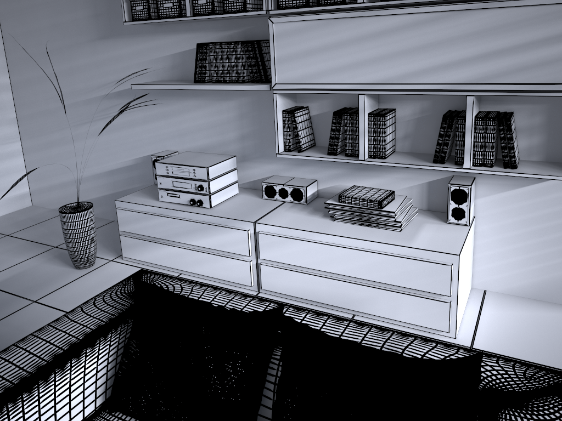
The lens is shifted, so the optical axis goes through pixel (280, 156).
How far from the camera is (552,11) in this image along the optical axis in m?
2.10

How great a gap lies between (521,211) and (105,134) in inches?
124

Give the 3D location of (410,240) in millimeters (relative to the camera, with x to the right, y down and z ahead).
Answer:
(660, 428, 2472)

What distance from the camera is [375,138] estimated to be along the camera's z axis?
2.69m

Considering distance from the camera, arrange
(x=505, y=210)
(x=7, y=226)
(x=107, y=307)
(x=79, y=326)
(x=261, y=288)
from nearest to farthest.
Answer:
1. (x=79, y=326)
2. (x=107, y=307)
3. (x=505, y=210)
4. (x=261, y=288)
5. (x=7, y=226)

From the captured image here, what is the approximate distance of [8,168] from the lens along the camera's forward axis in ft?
14.9

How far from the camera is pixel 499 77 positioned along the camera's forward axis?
2258mm

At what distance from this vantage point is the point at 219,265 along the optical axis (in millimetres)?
2995

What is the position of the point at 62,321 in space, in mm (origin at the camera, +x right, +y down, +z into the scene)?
(-765, 578, 1696)

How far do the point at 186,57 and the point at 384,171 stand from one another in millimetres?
1617

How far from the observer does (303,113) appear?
2999 millimetres

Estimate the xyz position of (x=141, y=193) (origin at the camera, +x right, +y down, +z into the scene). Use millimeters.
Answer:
(-1000, 265, 3464)

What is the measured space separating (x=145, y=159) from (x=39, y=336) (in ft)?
7.77

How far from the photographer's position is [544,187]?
2547mm

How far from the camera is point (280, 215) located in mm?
2904

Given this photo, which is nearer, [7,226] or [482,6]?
[482,6]

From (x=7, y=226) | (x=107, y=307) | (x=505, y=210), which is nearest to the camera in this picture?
(x=107, y=307)

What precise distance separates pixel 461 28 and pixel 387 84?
44 cm

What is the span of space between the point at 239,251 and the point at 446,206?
1248 mm

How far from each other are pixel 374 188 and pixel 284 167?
0.71m

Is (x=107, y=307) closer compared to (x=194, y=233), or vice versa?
(x=107, y=307)

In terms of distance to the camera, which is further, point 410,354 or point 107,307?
point 107,307

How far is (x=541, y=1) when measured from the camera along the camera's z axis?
2099 mm
